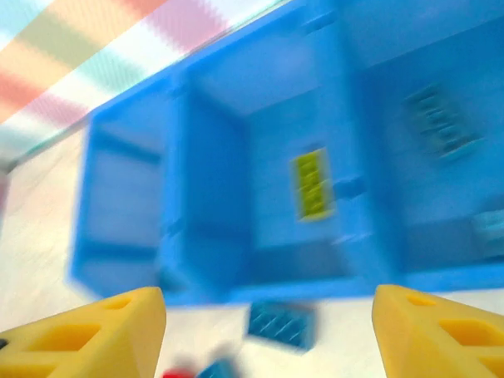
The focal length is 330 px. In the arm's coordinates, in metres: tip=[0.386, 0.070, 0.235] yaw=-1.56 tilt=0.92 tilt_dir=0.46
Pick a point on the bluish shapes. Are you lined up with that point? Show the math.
Bluish shapes: pixel (437, 120)
Spot straight below the gripper: (398, 297)
Offset right in the image ≈ 0.055 m
Offset up in the image ≈ 0.148 m
Image right, in the arm's axes = (cos(yaw), sin(yaw)) = (cos(-1.56), sin(-1.56)) = (0.011, -1.000)
Image up, in the arm's axes = (-sin(yaw), cos(yaw)) = (1.000, 0.011)
Move = offset right × image right + offset up × image up = 0.055 × (0.011, -1.000) + 0.148 × (1.000, 0.011) = (0.149, -0.053) m
Goal = tip + move = (0.386, 0.070) + (0.149, -0.053) = (0.535, 0.017) m
Length of the move = √(0.149² + (-0.053)²) = 0.158 m
Lined up (within 0.02 m)? 0.158 ≥ 0.02, so no
